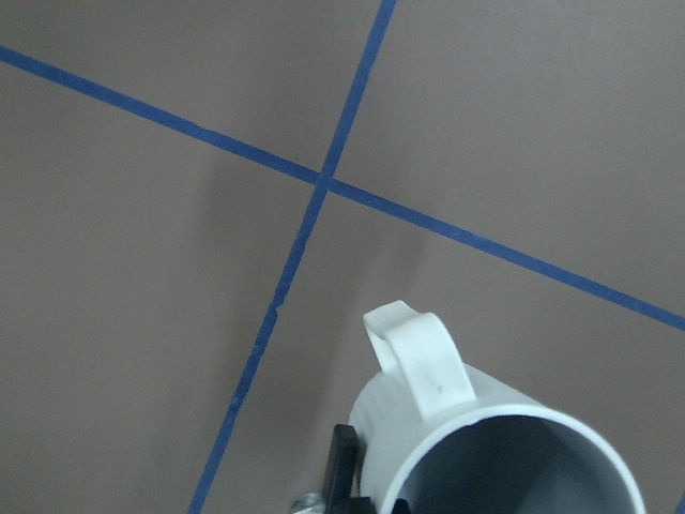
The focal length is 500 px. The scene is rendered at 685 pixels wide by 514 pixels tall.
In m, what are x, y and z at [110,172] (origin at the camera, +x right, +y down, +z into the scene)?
(-0.167, -0.062, 0.357)

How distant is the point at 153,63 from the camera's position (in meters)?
0.347

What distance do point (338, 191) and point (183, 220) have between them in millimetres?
116

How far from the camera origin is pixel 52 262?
365 mm

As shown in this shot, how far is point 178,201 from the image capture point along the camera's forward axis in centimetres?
36.3

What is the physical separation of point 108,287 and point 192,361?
0.272 ft

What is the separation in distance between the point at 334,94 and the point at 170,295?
0.626ft

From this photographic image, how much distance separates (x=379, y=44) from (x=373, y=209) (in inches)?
4.58

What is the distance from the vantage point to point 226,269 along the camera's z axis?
373mm

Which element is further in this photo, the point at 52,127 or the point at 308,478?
the point at 308,478

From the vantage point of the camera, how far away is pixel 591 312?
15.53 inches

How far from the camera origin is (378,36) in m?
0.352

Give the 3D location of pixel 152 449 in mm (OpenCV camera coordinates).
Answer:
(-151, 150, 394)

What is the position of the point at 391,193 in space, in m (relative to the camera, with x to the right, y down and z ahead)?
(0.036, -0.050, 0.371)

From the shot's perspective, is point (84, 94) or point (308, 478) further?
point (308, 478)

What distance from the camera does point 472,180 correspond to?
14.65 inches

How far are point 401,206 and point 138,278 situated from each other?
20.4 cm

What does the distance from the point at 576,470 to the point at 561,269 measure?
23.6cm

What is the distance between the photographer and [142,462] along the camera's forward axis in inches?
15.55

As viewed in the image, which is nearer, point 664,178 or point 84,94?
point 84,94

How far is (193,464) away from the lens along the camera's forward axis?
1.305 feet
